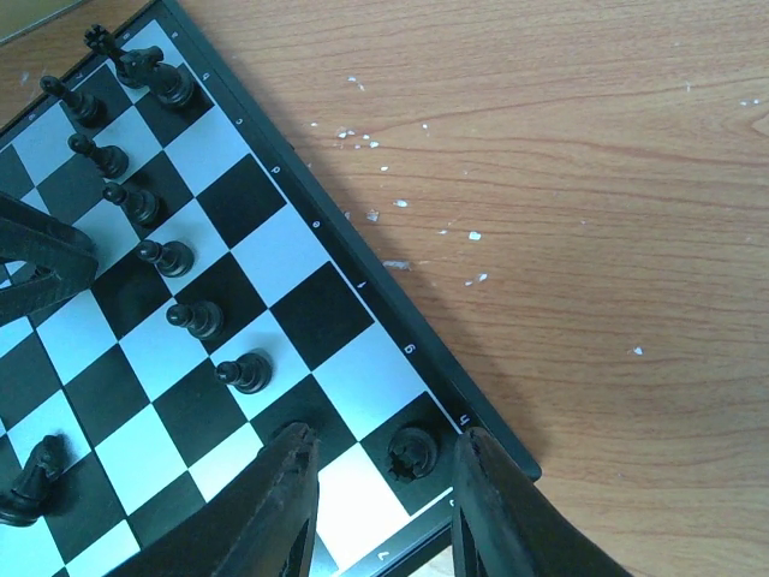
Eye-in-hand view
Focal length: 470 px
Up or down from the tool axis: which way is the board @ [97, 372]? Down.
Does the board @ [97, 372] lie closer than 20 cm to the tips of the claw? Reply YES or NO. YES.
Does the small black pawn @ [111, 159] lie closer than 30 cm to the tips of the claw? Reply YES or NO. YES.
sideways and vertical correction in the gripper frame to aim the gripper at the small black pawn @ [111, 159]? 12.7 cm left, 2.6 cm up.
